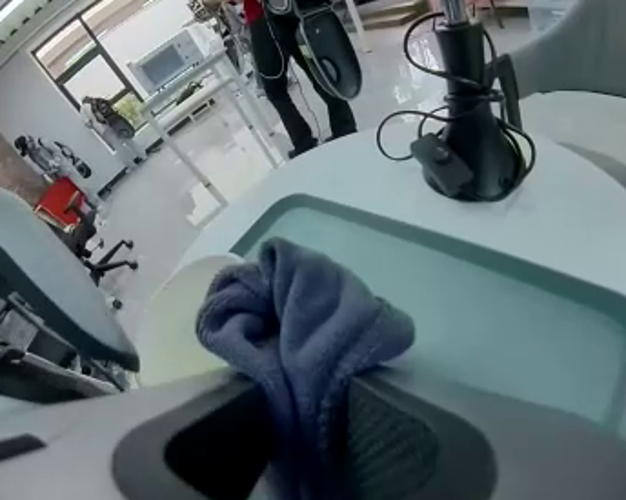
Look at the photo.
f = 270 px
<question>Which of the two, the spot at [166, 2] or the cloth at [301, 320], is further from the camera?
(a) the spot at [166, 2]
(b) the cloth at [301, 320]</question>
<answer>(a) the spot at [166, 2]</answer>
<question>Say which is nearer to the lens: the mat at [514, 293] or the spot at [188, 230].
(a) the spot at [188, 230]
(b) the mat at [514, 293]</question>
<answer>(b) the mat at [514, 293]</answer>
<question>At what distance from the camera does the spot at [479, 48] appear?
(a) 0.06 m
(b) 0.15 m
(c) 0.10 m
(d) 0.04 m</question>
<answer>(b) 0.15 m</answer>
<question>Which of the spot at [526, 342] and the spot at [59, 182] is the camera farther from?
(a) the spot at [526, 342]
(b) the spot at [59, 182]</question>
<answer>(b) the spot at [59, 182]</answer>
